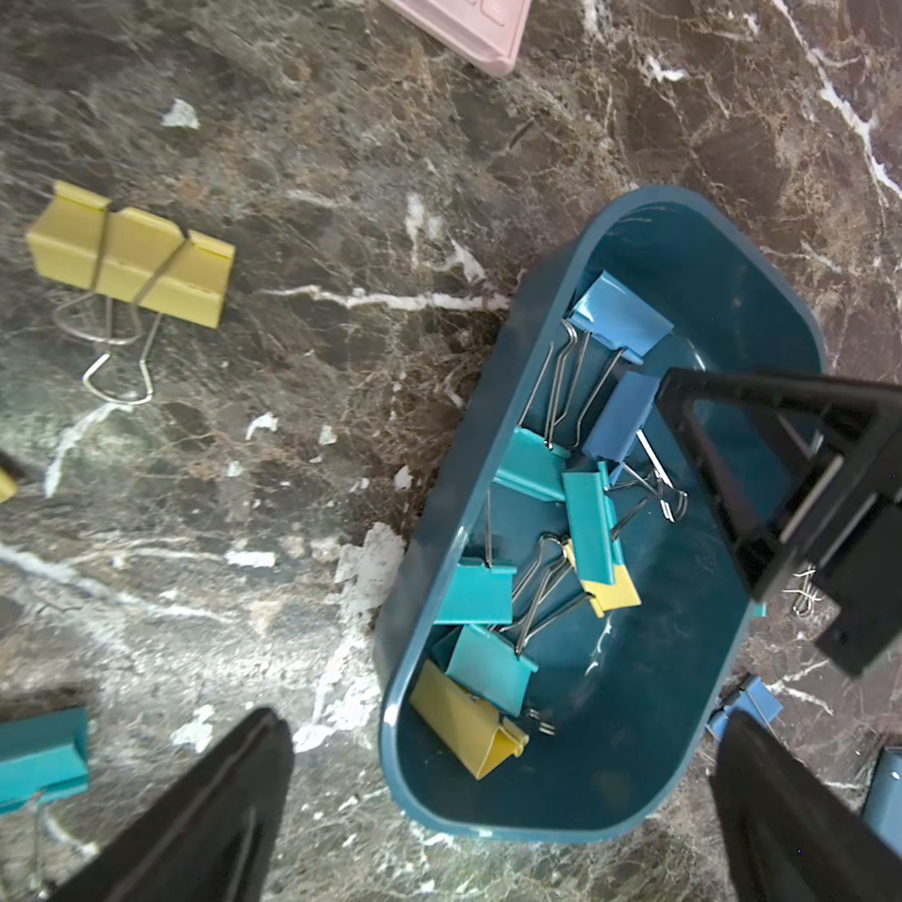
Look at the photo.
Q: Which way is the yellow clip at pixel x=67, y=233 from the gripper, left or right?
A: left
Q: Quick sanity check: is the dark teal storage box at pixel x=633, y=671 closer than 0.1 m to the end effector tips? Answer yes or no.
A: No.
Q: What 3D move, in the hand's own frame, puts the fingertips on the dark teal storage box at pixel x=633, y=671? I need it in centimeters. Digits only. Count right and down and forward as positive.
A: (7.1, 13.1, 12.7)
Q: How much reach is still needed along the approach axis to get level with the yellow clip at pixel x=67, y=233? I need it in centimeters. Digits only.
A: 9.9
